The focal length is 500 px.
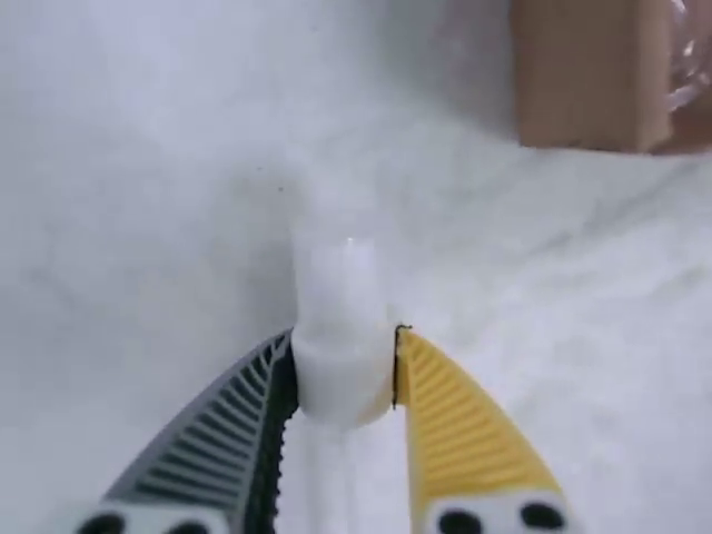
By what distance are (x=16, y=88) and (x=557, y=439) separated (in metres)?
0.178

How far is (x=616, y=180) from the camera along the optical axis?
13.7cm

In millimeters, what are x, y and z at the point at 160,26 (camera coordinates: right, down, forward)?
(-50, -62, 128)

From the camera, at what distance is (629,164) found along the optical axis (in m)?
0.136

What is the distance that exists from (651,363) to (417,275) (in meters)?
0.073

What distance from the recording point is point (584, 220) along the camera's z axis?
5.46 inches

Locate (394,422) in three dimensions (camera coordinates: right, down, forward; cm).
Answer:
(1.1, 4.5, 14.7)

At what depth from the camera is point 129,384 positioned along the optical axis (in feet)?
0.468

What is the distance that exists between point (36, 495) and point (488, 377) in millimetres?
137

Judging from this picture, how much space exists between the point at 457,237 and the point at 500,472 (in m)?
0.069

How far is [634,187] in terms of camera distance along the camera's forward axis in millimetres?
137

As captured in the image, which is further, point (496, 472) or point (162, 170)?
point (162, 170)

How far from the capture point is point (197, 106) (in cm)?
13.2

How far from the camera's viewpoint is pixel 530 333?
14.4 centimetres

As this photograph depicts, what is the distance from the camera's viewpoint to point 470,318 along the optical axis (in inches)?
5.61

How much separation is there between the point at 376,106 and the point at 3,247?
10.7cm

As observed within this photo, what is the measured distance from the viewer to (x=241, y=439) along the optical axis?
9.1 cm

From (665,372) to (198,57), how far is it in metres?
0.156

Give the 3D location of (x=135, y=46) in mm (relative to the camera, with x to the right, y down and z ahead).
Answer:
(-57, -57, 129)

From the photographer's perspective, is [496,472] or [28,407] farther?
[28,407]

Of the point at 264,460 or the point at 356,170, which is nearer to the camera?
the point at 264,460
